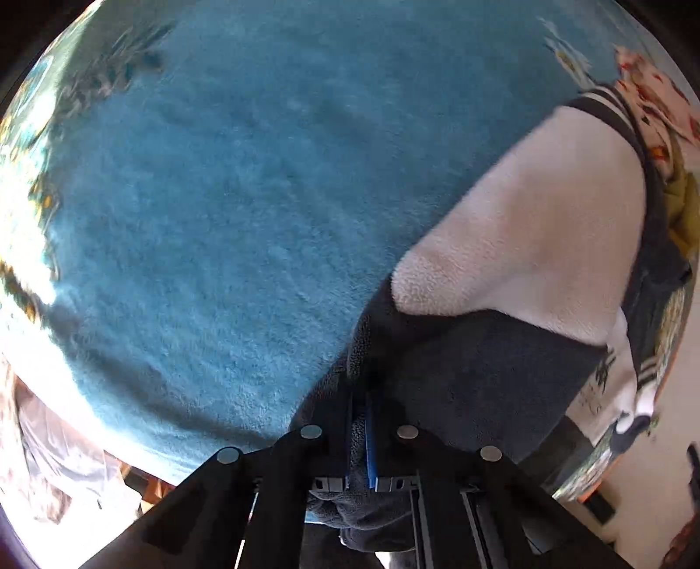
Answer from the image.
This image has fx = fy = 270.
The surface at [137, 376] — depth? Round it. Don't use digits. Eleven centimetres
Which is at a greater distance from the camera, the surface at [393, 487] or the surface at [253, 204]? The surface at [253, 204]
Of the two, the surface at [159, 234] and the surface at [190, 469], which one is farther back? The surface at [190, 469]
How far is the surface at [359, 325] from me, looking through this camera? Round it. Don't use digits. Eleven centimetres
